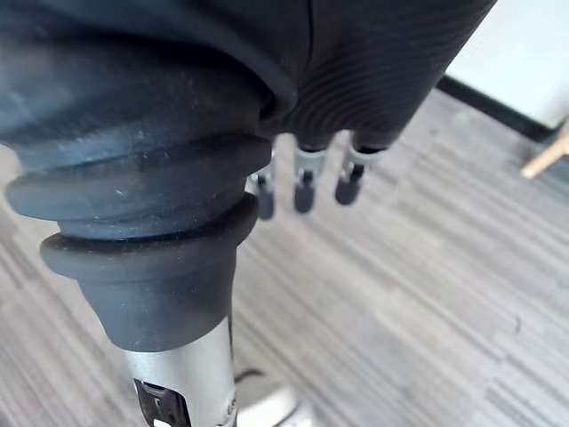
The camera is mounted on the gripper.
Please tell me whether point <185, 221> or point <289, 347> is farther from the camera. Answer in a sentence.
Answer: That's point <289, 347>.
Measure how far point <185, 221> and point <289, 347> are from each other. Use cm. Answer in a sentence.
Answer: My estimate is 49 cm.
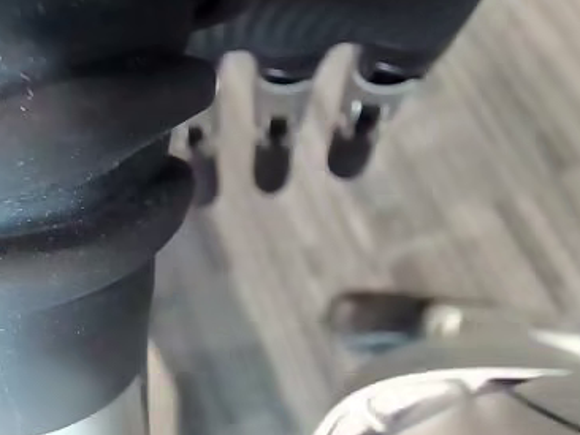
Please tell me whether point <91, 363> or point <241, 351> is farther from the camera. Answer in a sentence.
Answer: That's point <241, 351>.
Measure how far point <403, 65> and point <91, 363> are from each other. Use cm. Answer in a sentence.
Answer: My estimate is 9 cm.
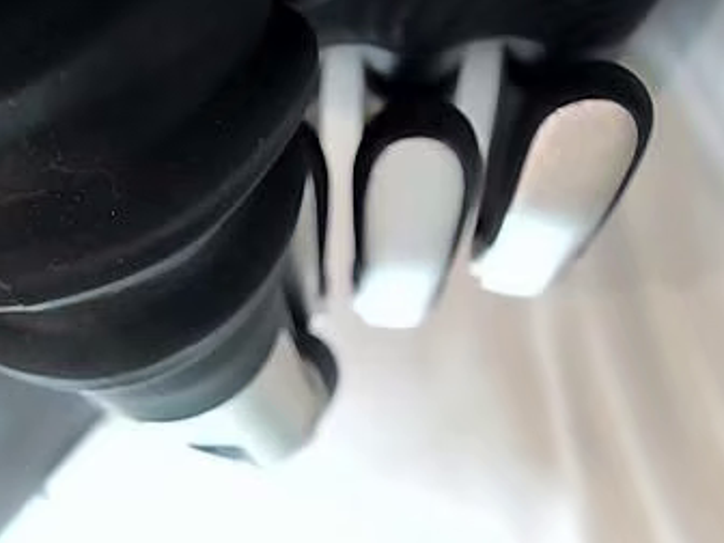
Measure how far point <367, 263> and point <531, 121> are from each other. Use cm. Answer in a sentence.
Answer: My estimate is 3 cm.
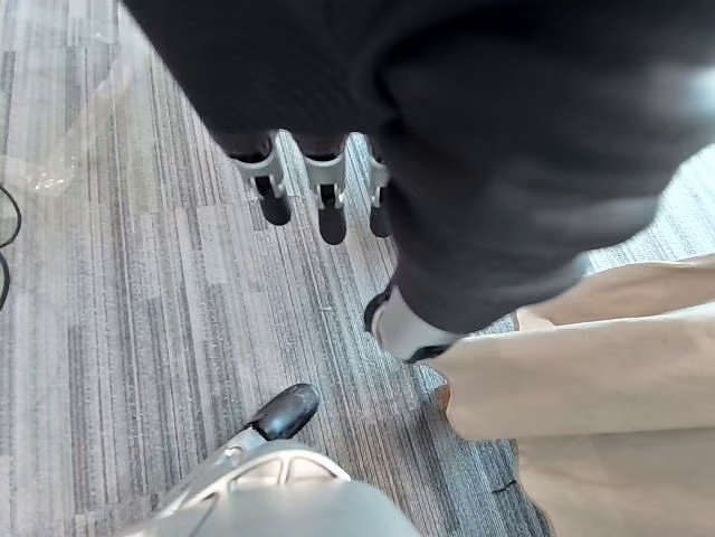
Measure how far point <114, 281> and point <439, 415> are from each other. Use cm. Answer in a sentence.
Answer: My estimate is 61 cm.
